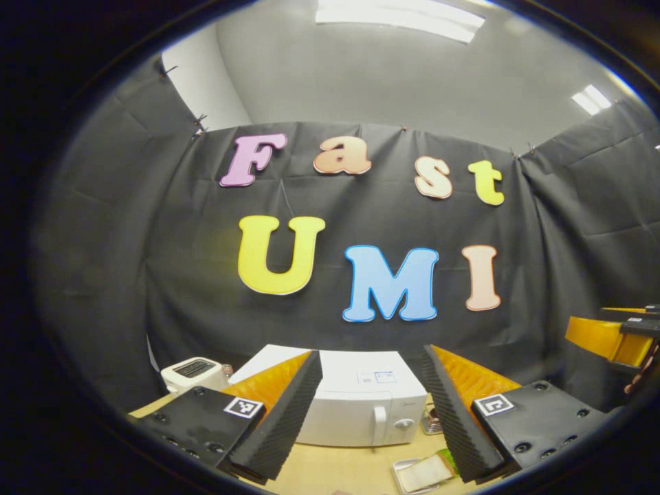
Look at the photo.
**Question:** In this image, is the point at (339, 108) over 85 cm away from the camera? Write 1 for yes and 0 for no.
**Answer:** 1

**Question:** Distance from camera: which is greater, the point at (377, 159) or the point at (289, 368)?
**Answer:** I'd go with the point at (377, 159).

**Question:** What is the depth value of the point at (372, 256)? No need to be exact.
**Answer:** Approximately 82 cm.

**Question:** Is the separation between the point at (196, 181) and the camera under 40 cm? Write 1 for yes and 0 for no.
**Answer:** 0

**Question:** Give the 3D distance separating the point at (289, 368) and the point at (289, 260). No need to be exact.
**Answer:** The distance is about 71 cm.

